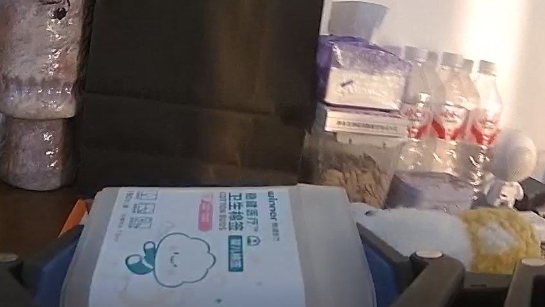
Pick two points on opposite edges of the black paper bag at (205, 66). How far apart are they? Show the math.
Actual size ≈ 26.2 cm
Edges: (85, 55), (318, 77)
Size in pixels = sqrt((318 - 85)^2 + (77 - 55)^2) = 234 px
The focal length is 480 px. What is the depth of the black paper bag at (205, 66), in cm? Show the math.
Depth = focal length * actual size / size in pixels = 480 * 26.2 / 234 = 53.7 cm
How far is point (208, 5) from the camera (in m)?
0.526
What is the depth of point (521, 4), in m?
0.645
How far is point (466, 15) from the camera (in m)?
0.645
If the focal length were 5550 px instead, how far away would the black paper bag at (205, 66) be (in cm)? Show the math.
Depth = focal length * actual size / size in pixels = 5550 * 26.2 / 234 = 621.4 cm
